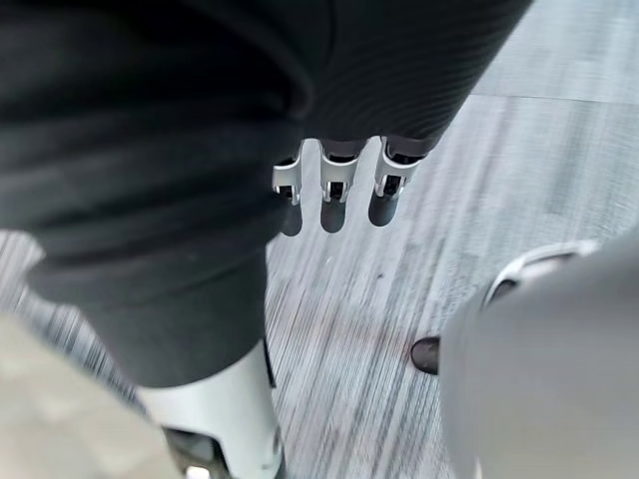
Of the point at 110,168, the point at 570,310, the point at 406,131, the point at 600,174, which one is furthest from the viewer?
the point at 600,174

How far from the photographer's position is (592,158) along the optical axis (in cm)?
47.7

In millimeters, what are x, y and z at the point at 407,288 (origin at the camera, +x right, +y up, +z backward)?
(172, -67, -542)

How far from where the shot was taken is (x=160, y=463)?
20.95 inches

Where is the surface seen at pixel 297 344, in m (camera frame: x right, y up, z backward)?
(-0.030, -0.186, -0.601)

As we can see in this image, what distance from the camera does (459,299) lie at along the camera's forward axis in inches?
20.03

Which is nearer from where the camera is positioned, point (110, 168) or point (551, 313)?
point (110, 168)

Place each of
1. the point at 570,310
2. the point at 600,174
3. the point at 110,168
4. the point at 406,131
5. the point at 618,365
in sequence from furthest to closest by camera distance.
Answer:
the point at 600,174 > the point at 570,310 > the point at 618,365 > the point at 406,131 > the point at 110,168

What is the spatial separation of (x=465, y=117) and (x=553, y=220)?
0.238 meters

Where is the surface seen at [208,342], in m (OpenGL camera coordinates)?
(-0.021, -0.018, -0.060)

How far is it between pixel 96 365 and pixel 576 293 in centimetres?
98.6

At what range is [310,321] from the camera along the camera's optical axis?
0.600 meters

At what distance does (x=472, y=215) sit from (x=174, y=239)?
0.567 m

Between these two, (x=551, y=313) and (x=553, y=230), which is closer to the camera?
(x=551, y=313)

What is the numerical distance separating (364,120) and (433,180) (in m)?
0.537

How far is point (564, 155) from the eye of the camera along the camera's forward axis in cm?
49.3

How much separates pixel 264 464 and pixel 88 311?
5.4 centimetres

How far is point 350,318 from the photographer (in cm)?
57.0

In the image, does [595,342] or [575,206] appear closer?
[595,342]

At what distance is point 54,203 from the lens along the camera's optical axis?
0.043 metres

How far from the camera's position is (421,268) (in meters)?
0.539

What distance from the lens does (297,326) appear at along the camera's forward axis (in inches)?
23.94

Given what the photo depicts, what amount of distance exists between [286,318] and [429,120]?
57.0cm
